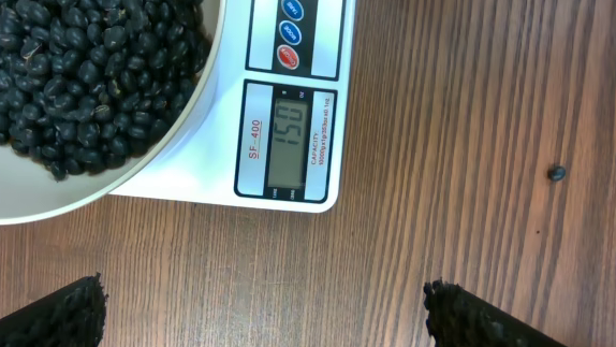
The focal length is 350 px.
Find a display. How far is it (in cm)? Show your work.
Pixel: (287, 162)
Edge pixels: (285, 187), (292, 101)
Apparent size = √((292 − 285)² + (187 − 101)²) = 86 px
Actual size ≈ 5.0 cm
Depth = focal length × actual size ÷ apparent size = 350 × 5.0 ÷ 86 = 20.3 cm
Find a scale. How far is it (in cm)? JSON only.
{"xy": [258, 159], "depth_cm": 20.2}
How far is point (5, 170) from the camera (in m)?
0.167
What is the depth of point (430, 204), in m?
0.219
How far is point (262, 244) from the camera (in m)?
0.222
